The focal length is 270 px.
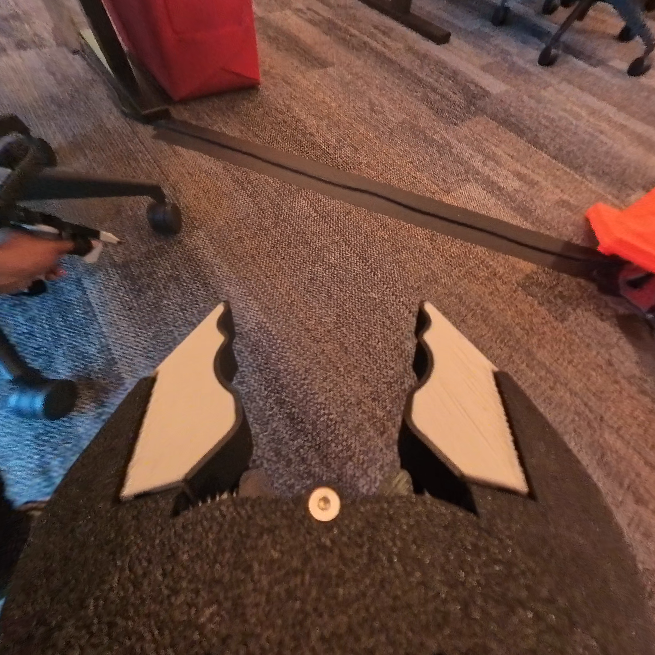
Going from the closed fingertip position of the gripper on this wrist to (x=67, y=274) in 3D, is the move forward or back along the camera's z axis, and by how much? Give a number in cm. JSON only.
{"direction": "forward", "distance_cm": 38.8}

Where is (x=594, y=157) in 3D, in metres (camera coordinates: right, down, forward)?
(0.833, -0.530, 0.859)

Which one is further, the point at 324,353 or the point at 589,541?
the point at 324,353

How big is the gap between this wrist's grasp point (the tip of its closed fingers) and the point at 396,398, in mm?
375

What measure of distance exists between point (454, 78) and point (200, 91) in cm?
90.6

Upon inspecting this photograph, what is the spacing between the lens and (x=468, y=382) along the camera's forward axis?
84 millimetres

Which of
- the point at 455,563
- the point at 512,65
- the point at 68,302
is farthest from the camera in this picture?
the point at 512,65

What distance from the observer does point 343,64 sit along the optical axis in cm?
101.8

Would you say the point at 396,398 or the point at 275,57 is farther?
the point at 275,57

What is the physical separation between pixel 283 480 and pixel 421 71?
140.8 centimetres

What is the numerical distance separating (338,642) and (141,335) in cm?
57.2

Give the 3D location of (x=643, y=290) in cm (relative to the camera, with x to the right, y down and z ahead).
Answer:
(69.6, -8.1, 60.5)

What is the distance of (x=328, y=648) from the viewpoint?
37 mm

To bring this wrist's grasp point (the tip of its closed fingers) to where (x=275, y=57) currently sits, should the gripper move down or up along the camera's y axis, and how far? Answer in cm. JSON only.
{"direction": "up", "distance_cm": 96.8}

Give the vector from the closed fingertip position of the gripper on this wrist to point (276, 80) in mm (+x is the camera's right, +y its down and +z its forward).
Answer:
(-174, -823, 778)

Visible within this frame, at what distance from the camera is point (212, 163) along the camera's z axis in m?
0.720

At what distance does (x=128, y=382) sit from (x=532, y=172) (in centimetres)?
112.9

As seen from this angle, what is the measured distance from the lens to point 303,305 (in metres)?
0.549

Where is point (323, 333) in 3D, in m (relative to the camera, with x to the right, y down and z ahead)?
(-0.008, 0.011, 0.526)

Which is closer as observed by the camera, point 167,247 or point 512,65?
point 167,247

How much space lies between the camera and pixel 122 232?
0.597 metres

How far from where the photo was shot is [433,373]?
0.088 metres

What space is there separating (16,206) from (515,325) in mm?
835

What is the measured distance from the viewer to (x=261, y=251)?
60.3 cm

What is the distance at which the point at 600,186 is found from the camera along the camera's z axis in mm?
794

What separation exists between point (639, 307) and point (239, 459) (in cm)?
88.4

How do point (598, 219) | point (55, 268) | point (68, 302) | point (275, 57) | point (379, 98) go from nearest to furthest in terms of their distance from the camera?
1. point (55, 268)
2. point (68, 302)
3. point (598, 219)
4. point (379, 98)
5. point (275, 57)
